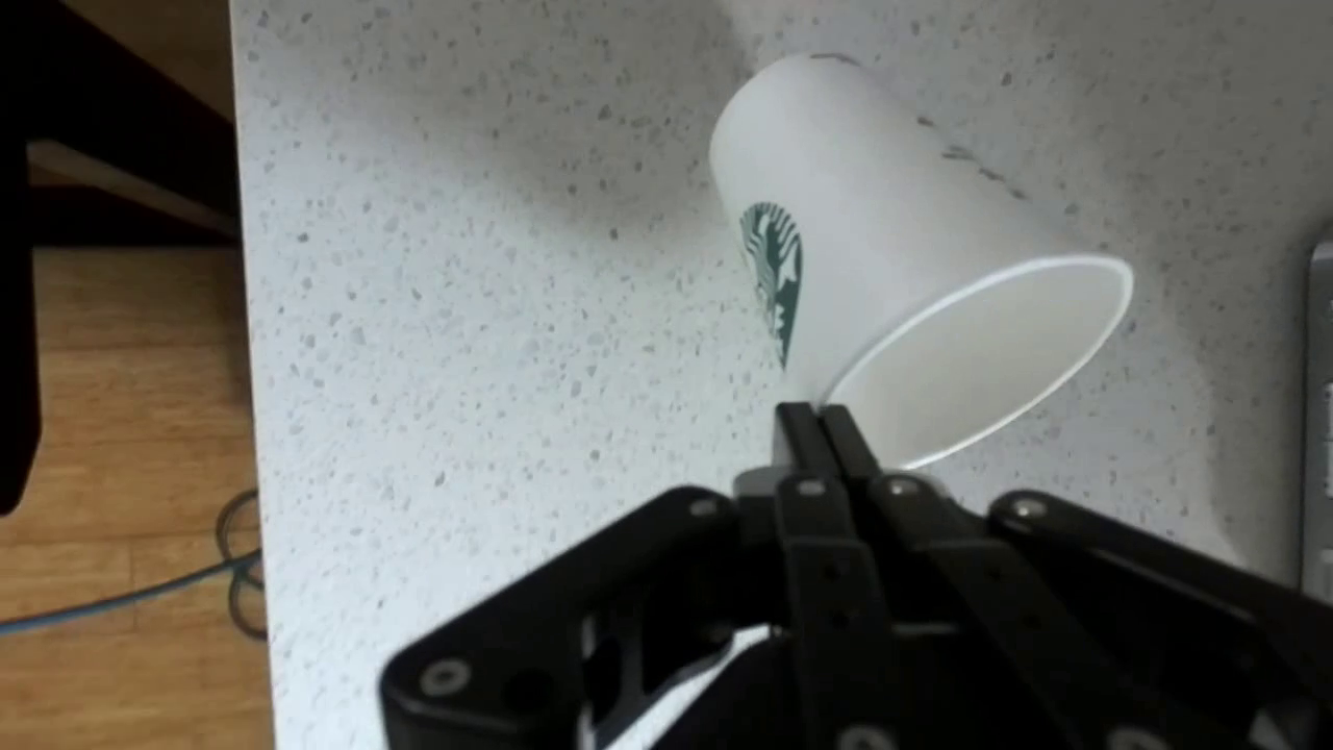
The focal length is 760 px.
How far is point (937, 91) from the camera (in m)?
0.27
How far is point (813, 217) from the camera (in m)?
0.17
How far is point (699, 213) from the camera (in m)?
0.26
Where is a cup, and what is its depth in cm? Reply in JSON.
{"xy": [884, 229], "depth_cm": 15.7}
